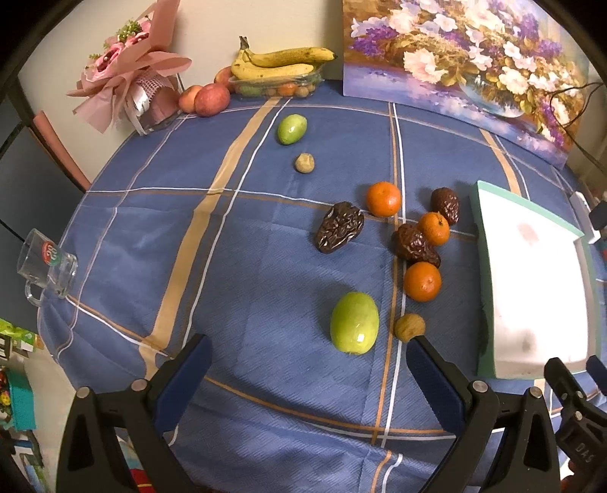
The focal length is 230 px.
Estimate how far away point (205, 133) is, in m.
0.335
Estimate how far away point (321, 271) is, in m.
0.216
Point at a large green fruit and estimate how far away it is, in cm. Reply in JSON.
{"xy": [355, 319], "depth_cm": 16.3}
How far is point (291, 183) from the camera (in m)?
0.263
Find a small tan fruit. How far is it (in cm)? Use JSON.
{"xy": [409, 325], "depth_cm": 17.1}
